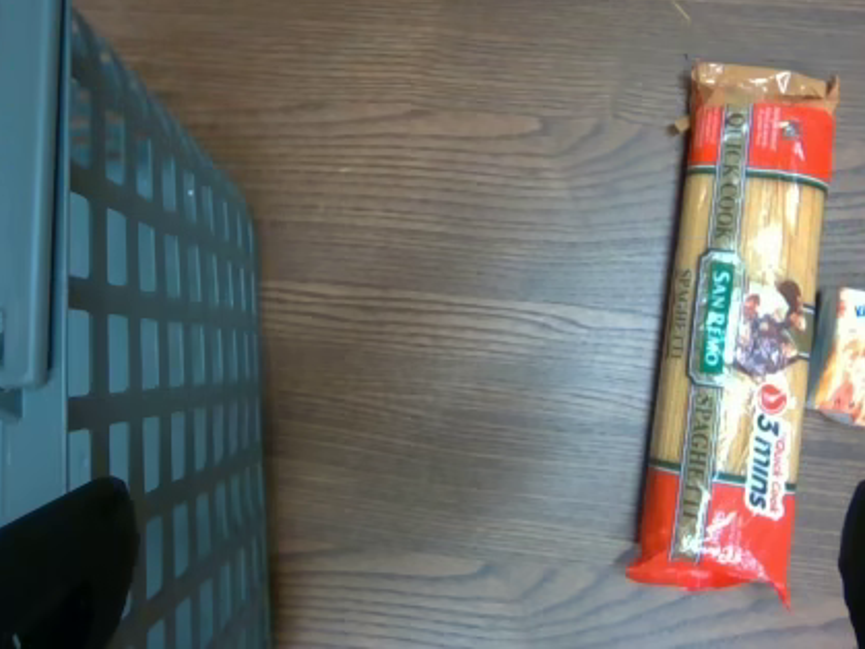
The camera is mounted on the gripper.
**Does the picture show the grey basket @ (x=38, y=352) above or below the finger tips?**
above

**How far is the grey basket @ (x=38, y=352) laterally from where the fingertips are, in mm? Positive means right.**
-109

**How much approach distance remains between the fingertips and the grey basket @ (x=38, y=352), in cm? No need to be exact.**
7

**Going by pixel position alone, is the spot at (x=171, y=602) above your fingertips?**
no

